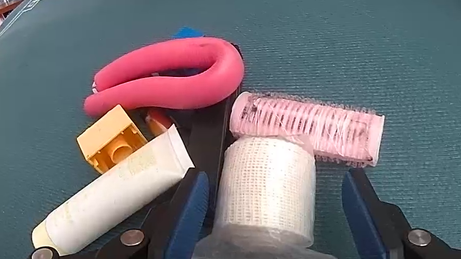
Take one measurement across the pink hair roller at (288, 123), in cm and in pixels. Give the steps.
Real span ≈ 6.8 cm
Opposite edges: (232, 113), (381, 141)
Span in the image = sqrt((381 - 232)^2 + (141 - 113)^2) = 152 px
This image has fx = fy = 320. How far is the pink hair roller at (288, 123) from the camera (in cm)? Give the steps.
Distance = focal length * real span / span in the image = 320 * 6.8 / 152 = 14.3 cm
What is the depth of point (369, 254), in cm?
7.5
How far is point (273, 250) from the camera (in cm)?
10.1
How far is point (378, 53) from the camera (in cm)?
19.5
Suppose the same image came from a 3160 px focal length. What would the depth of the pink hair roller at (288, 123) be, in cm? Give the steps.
Distance = focal length * real span / span in the image = 3160 * 6.8 / 152 = 141.4 cm
